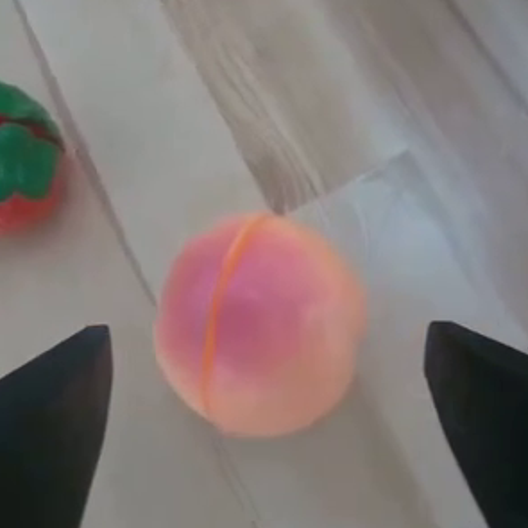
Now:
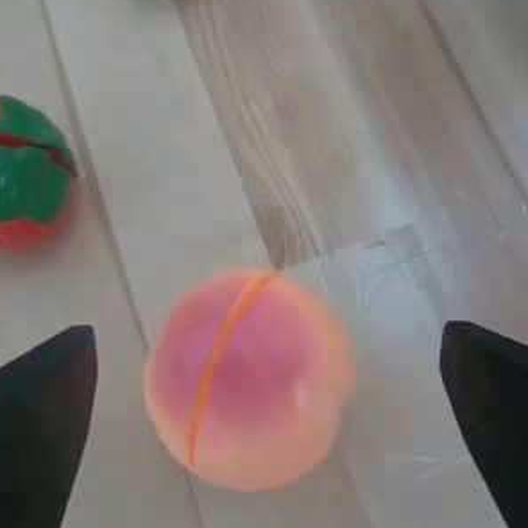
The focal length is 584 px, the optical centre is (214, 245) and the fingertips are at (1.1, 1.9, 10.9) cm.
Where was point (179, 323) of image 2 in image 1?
[180, 274]
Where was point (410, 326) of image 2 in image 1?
[420, 253]
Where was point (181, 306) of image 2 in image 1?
[180, 258]
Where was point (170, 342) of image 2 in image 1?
[173, 295]
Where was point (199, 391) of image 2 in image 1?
[207, 339]
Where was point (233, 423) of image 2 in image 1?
[246, 370]
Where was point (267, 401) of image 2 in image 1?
[278, 345]
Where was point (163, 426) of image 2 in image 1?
[177, 380]
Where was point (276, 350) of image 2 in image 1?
[282, 293]
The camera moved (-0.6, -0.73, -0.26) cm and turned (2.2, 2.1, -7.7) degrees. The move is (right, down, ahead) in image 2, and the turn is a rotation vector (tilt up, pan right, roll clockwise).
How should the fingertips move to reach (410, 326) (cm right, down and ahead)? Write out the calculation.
Same point in image 1: (420, 253)
Lens distortion: small
Without the rotation = (420, 253) rotated by (-2.2, -2.1, 7.7) degrees = (392, 301)
Shift in y = 301 − 326 = -25 px
Pixels from centre = 301 − 245 = 56 px
Depth = (focal length × move down − pixels from centre × move ahead) ÷ shift = (584 × (-0.73) − 56 × (-0.26)) ÷ (-25) = (-426.32 − (-14.56)) ÷ (-25) = -411.76 ÷ (-25) = 16.5 cm
Right of the camera = (x − centre x) × depth ÷ focal length = (410 − 214) × 16.5 ÷ 584 = 5.5 cm
Down from the camera = (y − centre y) × depth ÷ focal length = (326 − 245) × 16.5 ÷ 584 = 2.3 cm
From the fingertips = (right, down, depth) − fingertips = (5.5, 2.3, 16.5) − (1.1, 1.9, 10.9) = (4.4, 0.4, 5.6) cm
Between the fingers? no
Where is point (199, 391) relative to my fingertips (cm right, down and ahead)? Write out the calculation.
Same point in image 1: (207, 339)
Lens distortion: small
Without the rotation = (207, 339) rotated by (-2.2, -2.1, 7.7) degrees = (171, 359)
Shift in y = 359 − 391 = -32 px
Pixels from centre = 359 − 245 = 114 px
Depth = (focal length × move down − pixels from centre × move ahead) ÷ shift = (584 × (-0.73) − 114 × (-0.26)) ÷ (-32) = (-426.32 − (-29.64)) ÷ (-32) = -396.68 ÷ (-32) = 12.4 cm
Right of the camera = (x − centre x) × depth ÷ focal length = (199 − 214) × 12.4 ÷ 584 = -0.3 cm
Down from the camera = (y − centre y) × depth ÷ focal length = (391 − 245) × 12.4 ÷ 584 = 3.1 cm
From the fingertips = (right, down, depth) − fingertips = (-0.3, 3.1, 12.4) − (1.1, 1.9, 10.9) = (-1.4, 1.2, 1.5) cm
Between the fingers? maybe
